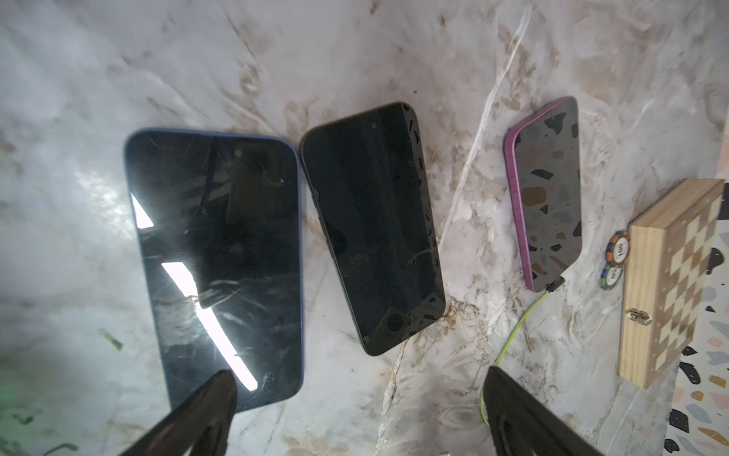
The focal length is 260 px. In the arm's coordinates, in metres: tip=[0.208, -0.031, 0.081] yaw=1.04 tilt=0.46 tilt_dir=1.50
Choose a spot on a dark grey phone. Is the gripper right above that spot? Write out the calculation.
Dark grey phone: at (213, 187)
Where the gripper would land: (312, 292)
Error right in the image ≈ -0.045 m
Error up in the image ≈ 0.063 m
Image right, in the arm's axes = (cos(yaw), sin(yaw)) = (cos(1.04), sin(1.04)) = (0.506, 0.862)
Image up, in the arm's axes = (-sin(yaw), cos(yaw)) = (-0.862, 0.506)
Move = error right × image right + error up × image up = -0.045 × (0.506, 0.862) + 0.063 × (-0.862, 0.506) = (-0.077, -0.007) m
Goal = tip + move = (0.208, -0.031) + (-0.077, -0.007) = (0.131, -0.038) m
Length of the move = √((-0.077)² + (-0.007)²) = 0.077 m
Lined up (within 0.02 m)? 0.077 ≥ 0.02, so no
